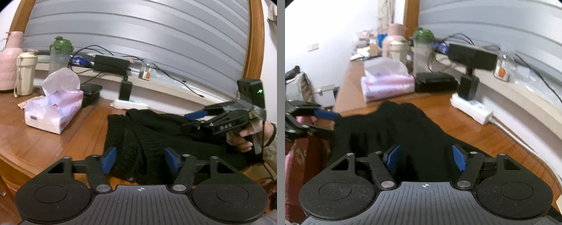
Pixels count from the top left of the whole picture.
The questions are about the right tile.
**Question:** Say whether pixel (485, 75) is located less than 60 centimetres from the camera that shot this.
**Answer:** yes

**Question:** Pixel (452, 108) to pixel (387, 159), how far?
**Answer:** Pixel (452, 108) and pixel (387, 159) sit about 30.3 centimetres from each other.

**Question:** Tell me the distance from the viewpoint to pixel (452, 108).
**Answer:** From the viewpoint of this photo, pixel (452, 108) is 36.6 centimetres away.

